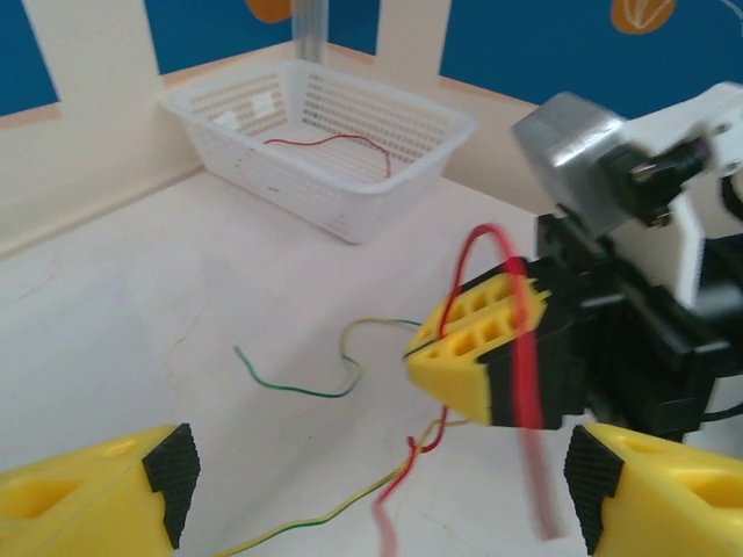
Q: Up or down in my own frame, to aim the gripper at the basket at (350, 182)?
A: down
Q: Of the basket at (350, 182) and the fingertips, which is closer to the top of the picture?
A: the basket at (350, 182)
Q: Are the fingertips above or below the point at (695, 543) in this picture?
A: above
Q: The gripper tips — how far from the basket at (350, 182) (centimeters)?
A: 38.6
